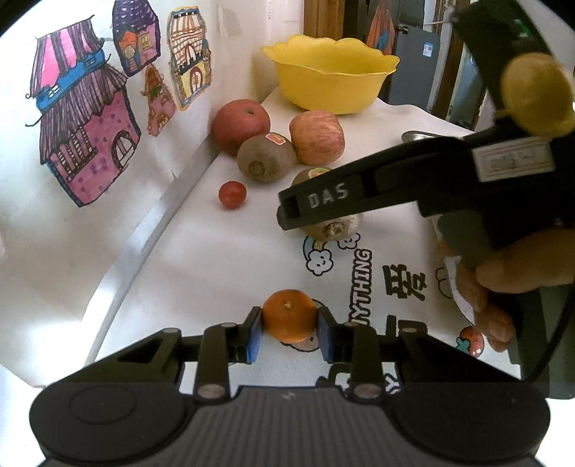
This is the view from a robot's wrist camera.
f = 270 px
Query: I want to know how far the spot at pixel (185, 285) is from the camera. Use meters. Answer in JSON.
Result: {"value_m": 0.188}
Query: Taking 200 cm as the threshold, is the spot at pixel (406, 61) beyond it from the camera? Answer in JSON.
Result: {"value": false}
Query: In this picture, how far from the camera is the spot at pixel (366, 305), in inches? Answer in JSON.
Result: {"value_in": 7.1}
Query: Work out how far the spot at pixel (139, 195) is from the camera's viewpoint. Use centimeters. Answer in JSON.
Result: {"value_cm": 17.5}
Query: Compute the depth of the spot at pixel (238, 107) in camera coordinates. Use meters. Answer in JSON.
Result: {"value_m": 0.273}
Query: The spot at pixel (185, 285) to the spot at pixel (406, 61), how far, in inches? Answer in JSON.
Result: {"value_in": 75.0}
